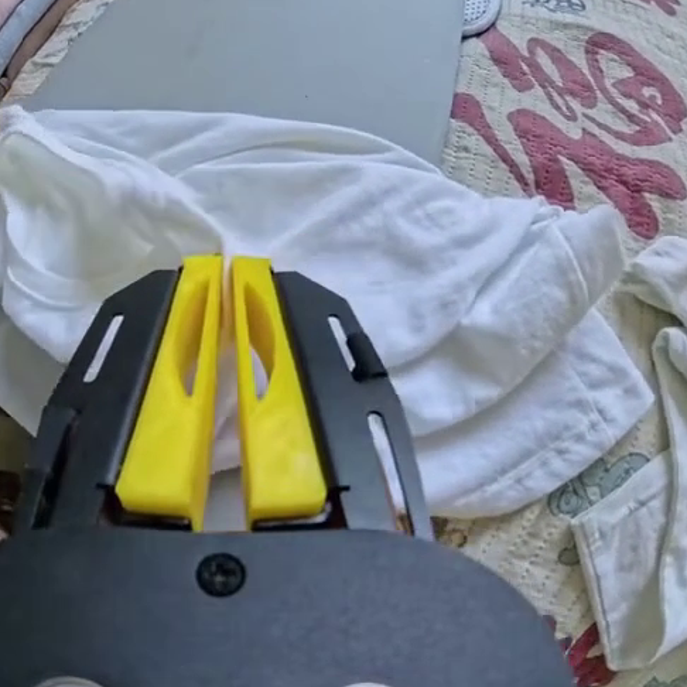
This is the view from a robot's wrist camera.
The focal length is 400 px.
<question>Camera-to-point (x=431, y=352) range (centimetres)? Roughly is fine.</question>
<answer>roughly 29 centimeters</answer>
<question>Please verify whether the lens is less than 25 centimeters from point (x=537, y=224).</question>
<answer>no</answer>
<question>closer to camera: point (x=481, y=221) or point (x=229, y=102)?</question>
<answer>point (x=481, y=221)</answer>
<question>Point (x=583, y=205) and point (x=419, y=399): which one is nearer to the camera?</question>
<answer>point (x=419, y=399)</answer>
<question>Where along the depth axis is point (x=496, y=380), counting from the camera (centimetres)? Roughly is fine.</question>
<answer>roughly 28 centimeters</answer>
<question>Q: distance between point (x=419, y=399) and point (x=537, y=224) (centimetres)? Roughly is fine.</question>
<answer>roughly 18 centimeters</answer>
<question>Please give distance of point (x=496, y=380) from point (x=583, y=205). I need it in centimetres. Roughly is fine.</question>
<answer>roughly 21 centimeters</answer>
